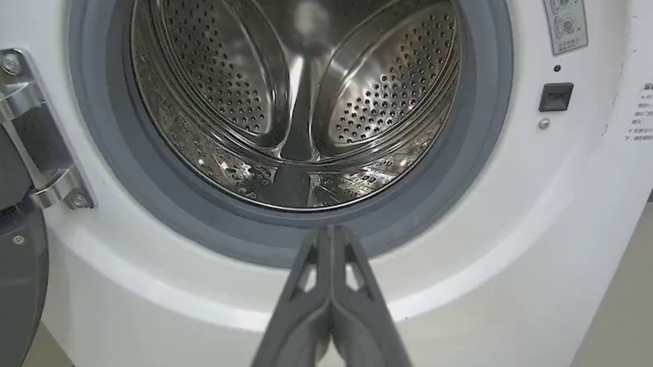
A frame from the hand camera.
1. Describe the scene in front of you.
A white front-loading washing machine fills most of the view, with its round door swung open to the left on a metal hinge. Inside the grey rubber seal is a shiny, empty metal drum with small holes. A grey two-fingered gripper points toward the opening from the bottom of the view.
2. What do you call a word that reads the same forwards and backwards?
A palindrome.
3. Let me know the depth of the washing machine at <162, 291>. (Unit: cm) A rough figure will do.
43 centimetres
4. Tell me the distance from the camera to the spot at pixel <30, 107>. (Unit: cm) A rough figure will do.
32 centimetres
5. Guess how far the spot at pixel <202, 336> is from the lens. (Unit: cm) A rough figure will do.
45 centimetres
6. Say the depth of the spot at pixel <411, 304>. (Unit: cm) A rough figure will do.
43 centimetres
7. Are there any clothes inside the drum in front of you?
No, it looks empty.
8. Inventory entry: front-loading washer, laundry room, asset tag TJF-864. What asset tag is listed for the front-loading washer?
The washer's asset tag is TJF-864.
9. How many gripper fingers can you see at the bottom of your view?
Two.
